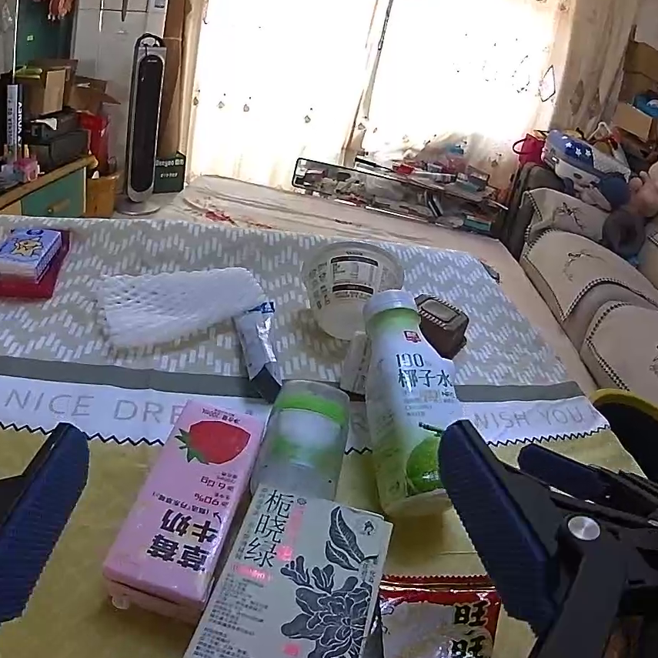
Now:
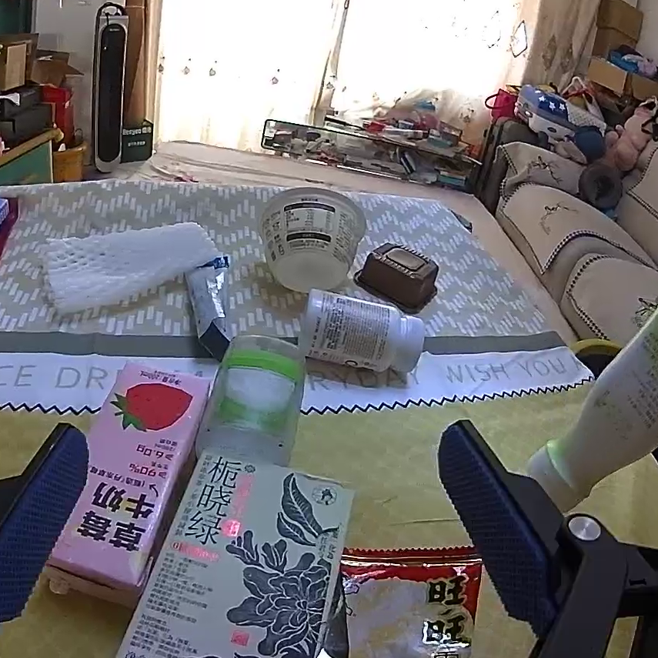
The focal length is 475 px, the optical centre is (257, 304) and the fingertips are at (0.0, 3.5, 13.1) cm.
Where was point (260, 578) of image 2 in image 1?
[310, 598]
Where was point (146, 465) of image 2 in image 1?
[210, 495]
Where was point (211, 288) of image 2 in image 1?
[261, 333]
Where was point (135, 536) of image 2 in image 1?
[200, 558]
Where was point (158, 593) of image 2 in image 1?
[220, 609]
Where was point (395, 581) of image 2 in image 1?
[425, 604]
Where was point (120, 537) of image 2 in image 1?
[187, 559]
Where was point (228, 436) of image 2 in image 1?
[281, 472]
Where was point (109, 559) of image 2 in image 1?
[177, 577]
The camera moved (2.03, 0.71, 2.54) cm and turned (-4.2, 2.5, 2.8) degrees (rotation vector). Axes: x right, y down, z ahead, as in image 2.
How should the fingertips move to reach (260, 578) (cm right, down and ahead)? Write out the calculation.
In image 1: (310, 598)
Lens distortion: too large to triangulate
Depth ≈ 16.7 cm
Right of the camera ≈ 0.1 cm
Down from the camera ≈ 11.0 cm
Offset = (right, down, depth) - fingertips = (0.1, 11.0, 16.7) - (0.0, 3.5, 13.1) = (0.1, 7.5, 3.6) cm
Would closing now pinch that exact spot? no
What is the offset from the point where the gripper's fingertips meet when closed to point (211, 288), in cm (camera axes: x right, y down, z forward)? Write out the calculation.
In image 1: (261, 333)
Lens distortion: small
Corrected for the turn = (261, 333) rotated by (4.2, -2.5, -2.8) degrees = (241, 298)
Shift in x = 241 - 211 = 30 px
Pixels from centre = 241 - 257 = -16 px
Depth = (focal length * move right - pixels from centre * move ahead) / shift = (475 * 2.03 - (-16) * 2.54) / 30 = (964.25 - (-40.64)) / 30 = 1004.89 / 30 = 33.5 cm
Right of the camera = (x - centre x) * depth / focal length = (211 - 257) * 33.5 / 475 = -3.2 cm
Down from the camera = (y - centre y) * depth / focal length = (288 - 304) * 33.5 / 475 = -1.1 cm
Offset = (right, down, depth) - fingertips = (-3.2, -1.1, 33.5) - (0.0, 3.5, 13.1) = (-3.2, -4.6, 20.4) cm
Would closing now pinch that exact spot? no
